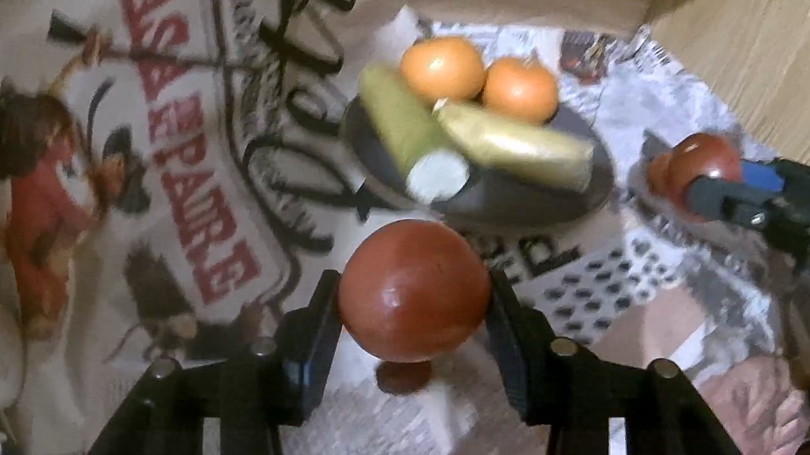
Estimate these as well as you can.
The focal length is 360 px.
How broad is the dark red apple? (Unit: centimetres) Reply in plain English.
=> I'd estimate 4.2 centimeters.
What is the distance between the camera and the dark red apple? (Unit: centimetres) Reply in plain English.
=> Looks like 9.1 centimeters.
